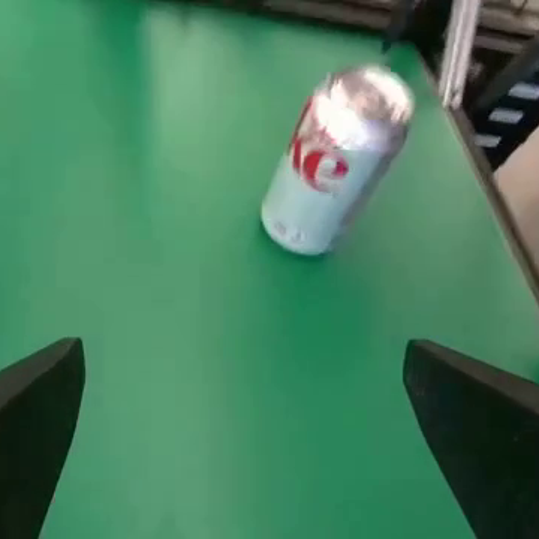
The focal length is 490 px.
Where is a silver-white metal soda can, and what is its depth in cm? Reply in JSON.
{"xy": [351, 132], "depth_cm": 29.1}
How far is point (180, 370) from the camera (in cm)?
30.9
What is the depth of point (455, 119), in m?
0.529
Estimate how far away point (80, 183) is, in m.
0.384
